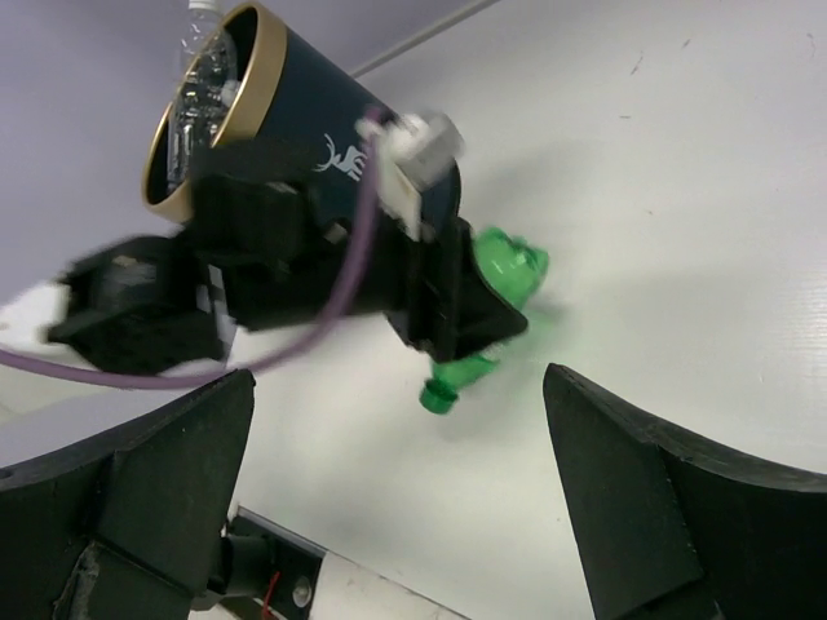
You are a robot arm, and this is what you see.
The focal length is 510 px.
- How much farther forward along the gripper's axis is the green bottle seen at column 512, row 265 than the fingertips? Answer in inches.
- 7.6 in in the pointing direction.
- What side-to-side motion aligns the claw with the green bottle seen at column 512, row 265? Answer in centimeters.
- 7.8 cm to the right, roughly.
